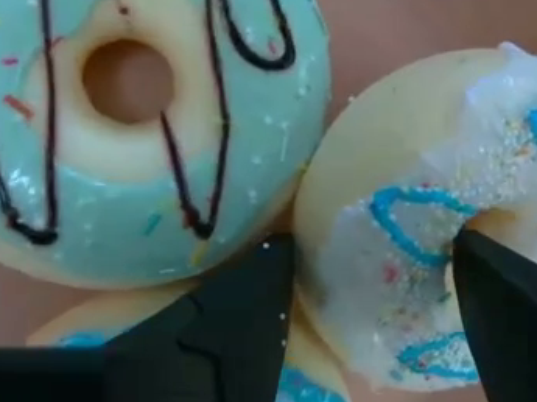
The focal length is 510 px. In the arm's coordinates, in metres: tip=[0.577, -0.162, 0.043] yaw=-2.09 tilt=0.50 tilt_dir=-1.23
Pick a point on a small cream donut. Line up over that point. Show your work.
Small cream donut: at (469, 139)
Going straight down, the gripper lands at: (378, 257)
Error right in the image ≈ 0.007 m
Error up in the image ≈ 0.025 m
Image right, in the arm's axes = (cos(yaw), sin(yaw)) = (cos(-2.09), sin(-2.09)) = (-0.496, -0.868)
Image up, in the arm's axes = (-sin(yaw), cos(yaw)) = (0.868, -0.496)
Move = error right · image right + error up · image up = 0.007 · (-0.496, -0.868) + 0.025 · (0.868, -0.496) = (0.018, -0.018) m
Goal = tip + move = (0.577, -0.162) + (0.018, -0.018) = (0.595, -0.180) m
Length of the move = √(0.018² + (-0.018)²) = 0.025 m
Lined up before the move (within 0.02 m)? 0.025 ≥ 0.02, so no
